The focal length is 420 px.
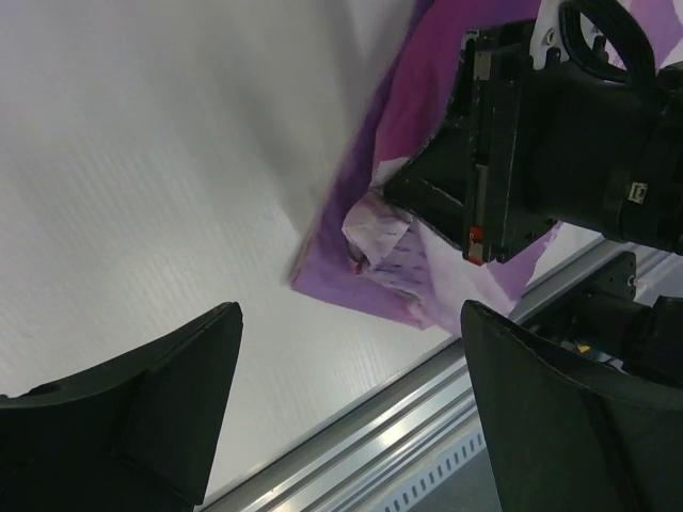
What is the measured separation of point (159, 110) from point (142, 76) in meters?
0.017

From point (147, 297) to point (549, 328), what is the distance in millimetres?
392

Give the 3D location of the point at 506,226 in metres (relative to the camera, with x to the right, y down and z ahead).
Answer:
(0.066, -0.012, 0.171)

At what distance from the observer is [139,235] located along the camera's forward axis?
0.727 feet

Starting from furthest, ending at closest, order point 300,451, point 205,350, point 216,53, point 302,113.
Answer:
1. point 300,451
2. point 302,113
3. point 216,53
4. point 205,350

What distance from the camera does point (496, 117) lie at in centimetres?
15.6

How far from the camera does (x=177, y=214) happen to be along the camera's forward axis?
229mm

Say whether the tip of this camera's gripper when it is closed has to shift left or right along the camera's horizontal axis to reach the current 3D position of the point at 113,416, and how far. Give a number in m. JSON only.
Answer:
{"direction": "left", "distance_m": 0.041}

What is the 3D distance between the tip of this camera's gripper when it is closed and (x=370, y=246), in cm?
10.9

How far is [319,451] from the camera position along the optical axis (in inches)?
13.39

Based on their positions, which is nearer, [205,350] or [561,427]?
[561,427]

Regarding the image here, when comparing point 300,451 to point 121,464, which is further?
point 300,451

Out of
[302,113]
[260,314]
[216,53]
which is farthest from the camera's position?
[260,314]

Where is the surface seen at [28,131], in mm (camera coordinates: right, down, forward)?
(-147, -58, 190)

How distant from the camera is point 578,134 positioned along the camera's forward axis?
0.149m

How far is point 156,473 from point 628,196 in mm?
159

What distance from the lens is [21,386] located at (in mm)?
217

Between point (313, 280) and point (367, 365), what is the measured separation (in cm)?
9.4

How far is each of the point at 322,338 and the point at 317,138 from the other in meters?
0.142

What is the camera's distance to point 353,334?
32.0 centimetres

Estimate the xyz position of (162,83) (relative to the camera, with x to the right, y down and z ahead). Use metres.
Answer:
(-0.095, -0.089, 0.212)

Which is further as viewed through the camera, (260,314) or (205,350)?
(260,314)

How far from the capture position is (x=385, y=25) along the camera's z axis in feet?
0.874

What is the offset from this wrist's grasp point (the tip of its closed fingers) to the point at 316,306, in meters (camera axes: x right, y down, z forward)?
(-0.023, 0.016, 0.148)

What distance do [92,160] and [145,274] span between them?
0.064 meters

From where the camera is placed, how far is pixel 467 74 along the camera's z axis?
16.9cm

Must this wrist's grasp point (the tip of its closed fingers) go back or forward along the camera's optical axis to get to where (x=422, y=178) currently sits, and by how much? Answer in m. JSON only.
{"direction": "forward", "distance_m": 0.078}
